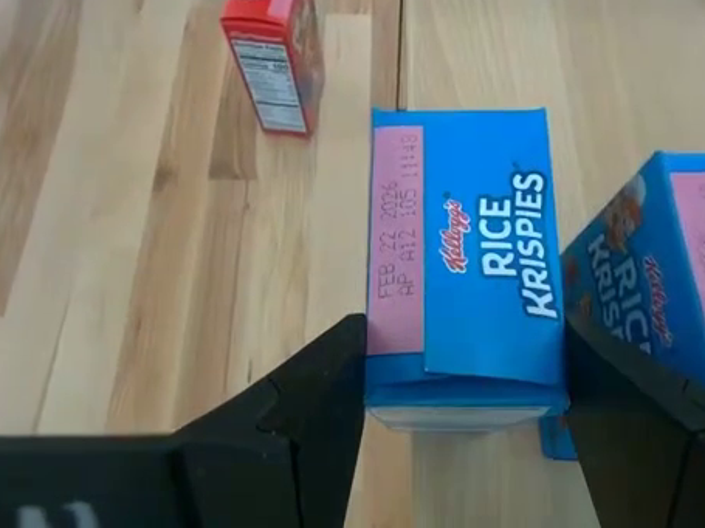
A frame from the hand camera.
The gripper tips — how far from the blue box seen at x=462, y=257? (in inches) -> 0.7
